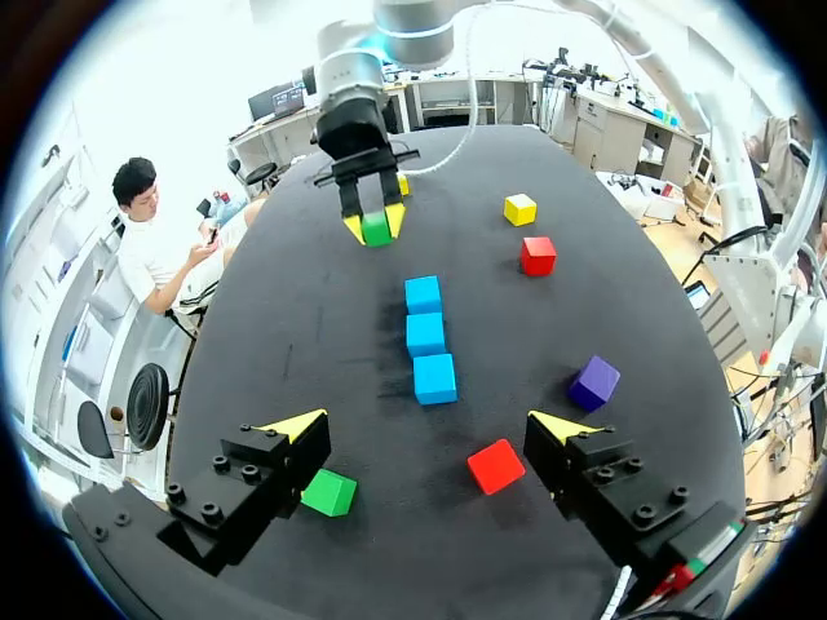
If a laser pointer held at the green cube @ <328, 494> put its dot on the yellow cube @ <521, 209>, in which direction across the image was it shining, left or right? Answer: Right
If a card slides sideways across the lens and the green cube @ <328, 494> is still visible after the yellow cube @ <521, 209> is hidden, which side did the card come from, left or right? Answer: Right
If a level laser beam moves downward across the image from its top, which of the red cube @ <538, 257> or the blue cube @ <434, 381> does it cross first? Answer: The red cube
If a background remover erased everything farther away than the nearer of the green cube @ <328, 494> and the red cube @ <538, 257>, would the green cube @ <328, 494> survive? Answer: Yes
